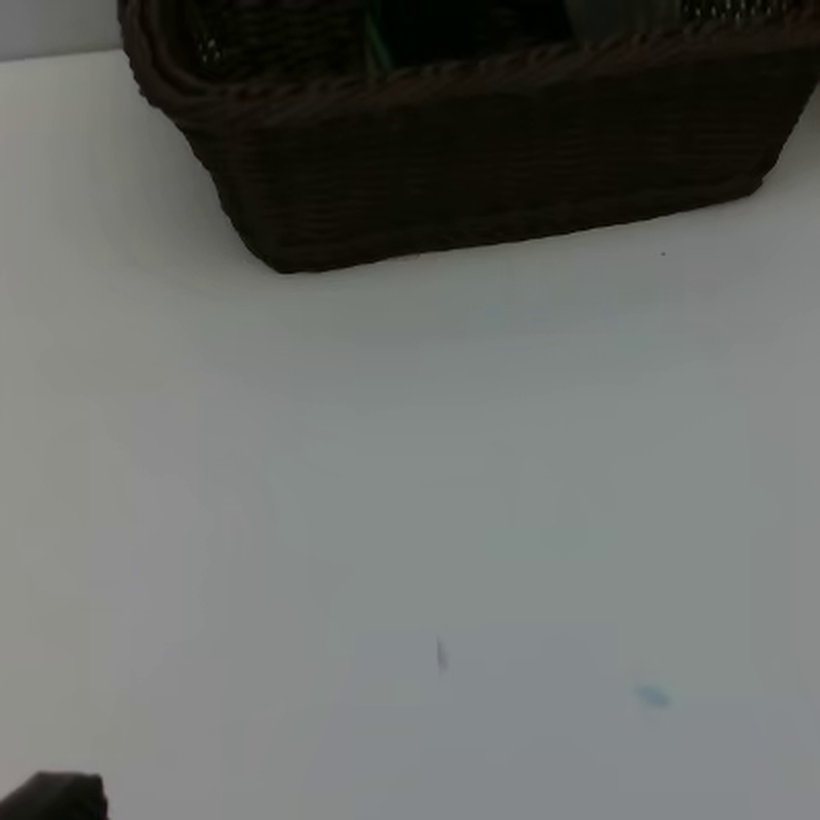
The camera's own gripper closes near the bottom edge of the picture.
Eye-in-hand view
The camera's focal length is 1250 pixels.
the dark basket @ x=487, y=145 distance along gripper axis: 42 centimeters
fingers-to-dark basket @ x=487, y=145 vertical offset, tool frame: 1 centimeter up
